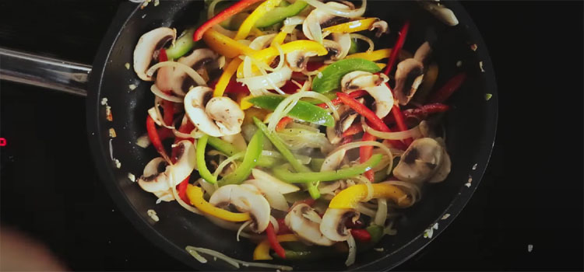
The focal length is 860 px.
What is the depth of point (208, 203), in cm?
59.3
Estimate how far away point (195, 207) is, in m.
0.599
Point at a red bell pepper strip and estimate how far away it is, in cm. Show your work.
Location: (368, 116)
Edges: (337, 92), (406, 148)
Size in pixels = sqrt((406 - 337)^2 + (148 - 92)^2) = 89 px
Actual size: about 6.2 cm
Distance from the camera = focal length * actual size / size in pixels = 860 * 6.2 / 89 = 59.9 cm
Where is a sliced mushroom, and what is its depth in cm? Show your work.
Location: (244, 203)
Edges: (217, 189), (269, 217)
Size in pixels = sqrt((269 - 217)^2 + (217 - 189)^2) = 59 px
Actual size: about 4.0 cm
Distance from the camera = focal length * actual size / size in pixels = 860 * 4.0 / 59 = 58.3 cm
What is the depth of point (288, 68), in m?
0.603
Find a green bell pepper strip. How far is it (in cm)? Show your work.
Location: (325, 174)
Edges: (276, 176), (378, 162)
Size in pixels = sqrt((378 - 276)^2 + (176 - 162)^2) = 103 px
Actual size: about 7.1 cm
Distance from the camera = focal length * actual size / size in pixels = 860 * 7.1 / 103 = 59.3 cm
